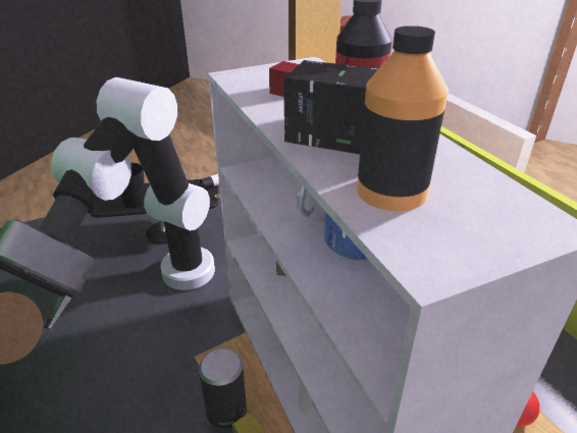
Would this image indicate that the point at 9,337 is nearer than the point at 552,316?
No

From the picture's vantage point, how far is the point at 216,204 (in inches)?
42.86

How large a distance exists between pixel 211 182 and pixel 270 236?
51.8cm

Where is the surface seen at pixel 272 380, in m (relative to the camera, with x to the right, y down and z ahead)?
(-0.028, 0.282, 0.831)

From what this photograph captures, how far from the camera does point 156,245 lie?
45.13 inches

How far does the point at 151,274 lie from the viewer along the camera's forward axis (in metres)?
1.06

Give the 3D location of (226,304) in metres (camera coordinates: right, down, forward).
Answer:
(-0.127, 0.180, 0.991)

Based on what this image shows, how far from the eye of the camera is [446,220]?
41.1 centimetres

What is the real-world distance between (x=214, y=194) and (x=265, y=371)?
0.45 metres

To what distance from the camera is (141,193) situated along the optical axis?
3.481 feet

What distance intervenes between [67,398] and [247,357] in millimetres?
311

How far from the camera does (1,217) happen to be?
2.50m

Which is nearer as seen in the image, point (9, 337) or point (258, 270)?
point (9, 337)

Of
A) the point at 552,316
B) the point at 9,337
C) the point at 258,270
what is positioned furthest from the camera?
the point at 258,270

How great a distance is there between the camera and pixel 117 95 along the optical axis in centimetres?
74.9

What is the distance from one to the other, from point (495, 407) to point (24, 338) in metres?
0.62

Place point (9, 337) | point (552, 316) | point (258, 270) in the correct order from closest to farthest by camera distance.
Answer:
1. point (552, 316)
2. point (9, 337)
3. point (258, 270)

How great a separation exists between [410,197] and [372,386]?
0.19 meters

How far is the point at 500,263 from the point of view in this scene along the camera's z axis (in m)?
0.37

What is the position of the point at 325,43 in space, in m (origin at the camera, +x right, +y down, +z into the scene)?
(0.189, -0.883, 2.437)

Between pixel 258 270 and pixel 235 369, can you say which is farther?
pixel 258 270

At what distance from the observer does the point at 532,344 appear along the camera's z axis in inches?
17.42

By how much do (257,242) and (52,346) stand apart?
0.43m
